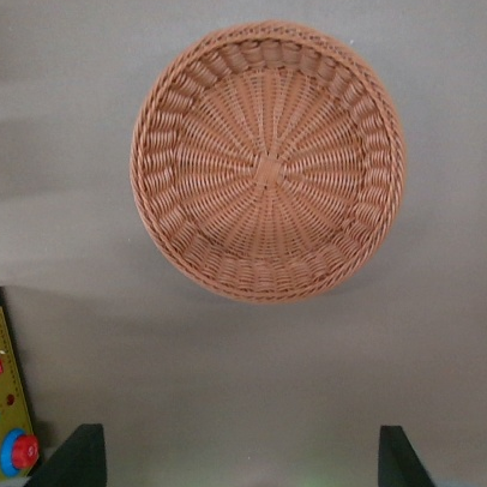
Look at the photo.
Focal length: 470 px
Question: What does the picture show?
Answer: An empty round wicker basket sits on a plain grey surface, with part of a yellow board with a red and blue knob at the left edge and two dark gripper fingers at the bottom.

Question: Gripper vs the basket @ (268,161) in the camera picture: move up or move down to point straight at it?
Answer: Up.

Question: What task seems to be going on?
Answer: Unclear; nothing is being held

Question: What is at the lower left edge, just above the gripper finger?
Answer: A yellow board with a red and blue knob

